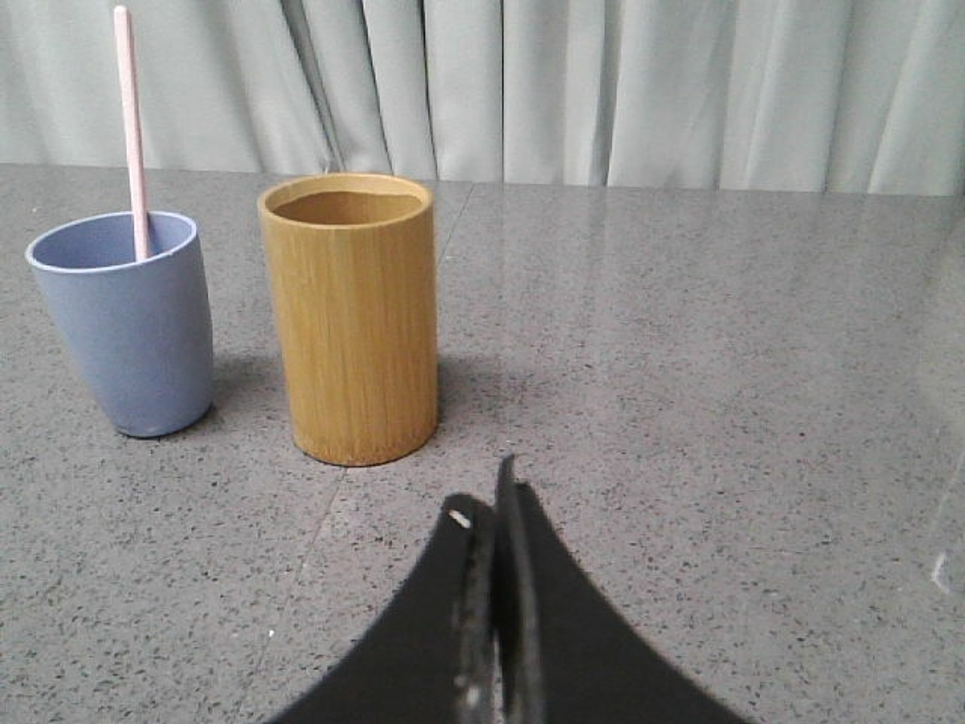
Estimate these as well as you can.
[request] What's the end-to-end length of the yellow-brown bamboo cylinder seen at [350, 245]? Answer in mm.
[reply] 150 mm
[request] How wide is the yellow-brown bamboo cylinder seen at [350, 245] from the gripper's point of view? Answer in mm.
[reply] 76 mm
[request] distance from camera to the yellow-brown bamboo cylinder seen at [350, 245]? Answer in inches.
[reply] 12.7 in
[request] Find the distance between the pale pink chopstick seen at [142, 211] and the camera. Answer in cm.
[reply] 39.5 cm
